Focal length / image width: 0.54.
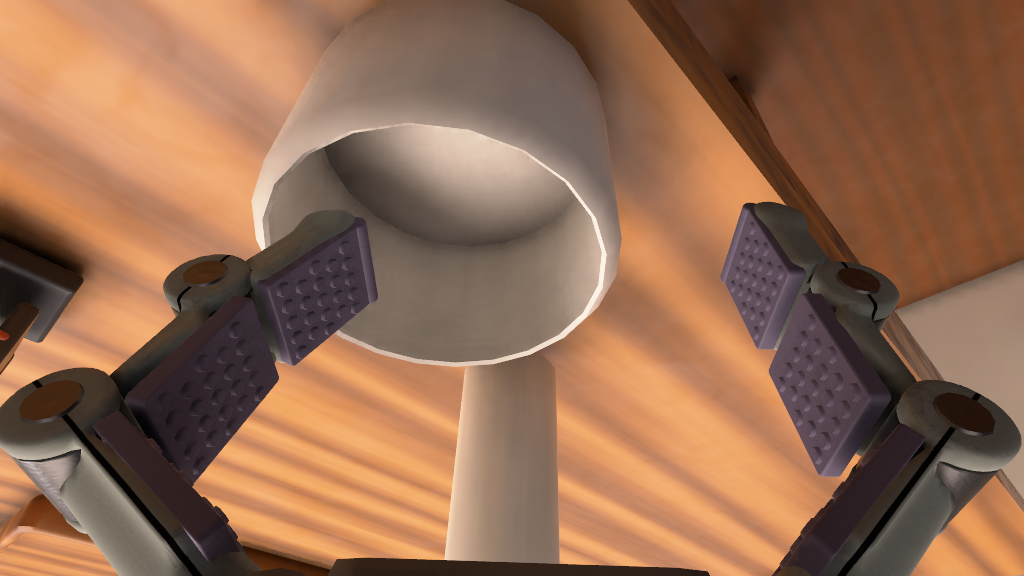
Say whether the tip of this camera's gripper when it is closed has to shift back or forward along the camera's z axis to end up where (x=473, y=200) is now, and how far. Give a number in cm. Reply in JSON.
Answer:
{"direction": "forward", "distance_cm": 5.3}

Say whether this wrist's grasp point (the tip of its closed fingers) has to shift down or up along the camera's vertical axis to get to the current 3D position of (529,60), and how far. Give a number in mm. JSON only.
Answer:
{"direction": "up", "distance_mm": 40}

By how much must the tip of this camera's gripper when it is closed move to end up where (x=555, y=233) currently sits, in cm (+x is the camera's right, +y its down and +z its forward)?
(1.2, -0.6, 5.3)

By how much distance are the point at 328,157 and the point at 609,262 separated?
0.101m

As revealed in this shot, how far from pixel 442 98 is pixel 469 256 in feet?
0.325

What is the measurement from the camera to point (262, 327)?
0.113 m

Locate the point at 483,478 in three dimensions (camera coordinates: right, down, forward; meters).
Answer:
(-0.010, 0.066, 0.195)

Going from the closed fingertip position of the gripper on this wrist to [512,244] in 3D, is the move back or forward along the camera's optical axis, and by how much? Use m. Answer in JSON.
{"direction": "forward", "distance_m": 0.065}

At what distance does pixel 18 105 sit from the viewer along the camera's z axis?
6.86 inches

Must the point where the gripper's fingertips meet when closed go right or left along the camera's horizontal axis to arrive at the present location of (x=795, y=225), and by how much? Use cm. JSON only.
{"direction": "right", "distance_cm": 6.0}

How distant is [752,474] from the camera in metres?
0.351

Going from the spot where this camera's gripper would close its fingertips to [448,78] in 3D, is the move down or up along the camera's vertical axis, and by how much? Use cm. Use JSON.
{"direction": "up", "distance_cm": 3.0}

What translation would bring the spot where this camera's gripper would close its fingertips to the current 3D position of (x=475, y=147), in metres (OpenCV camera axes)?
(-0.014, -0.031, 0.038)

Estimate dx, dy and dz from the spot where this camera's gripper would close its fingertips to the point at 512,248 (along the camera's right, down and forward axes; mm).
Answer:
(-2, -1, 64)

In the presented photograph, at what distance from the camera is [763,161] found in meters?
0.203

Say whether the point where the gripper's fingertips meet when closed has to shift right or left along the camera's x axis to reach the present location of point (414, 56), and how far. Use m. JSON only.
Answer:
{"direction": "left", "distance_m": 0.023}

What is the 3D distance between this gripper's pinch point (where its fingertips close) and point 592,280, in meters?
0.029

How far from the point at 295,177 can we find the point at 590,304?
89 millimetres

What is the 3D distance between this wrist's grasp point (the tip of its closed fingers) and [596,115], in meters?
0.038

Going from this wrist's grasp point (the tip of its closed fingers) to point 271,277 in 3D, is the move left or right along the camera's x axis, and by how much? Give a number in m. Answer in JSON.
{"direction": "left", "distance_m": 0.048}
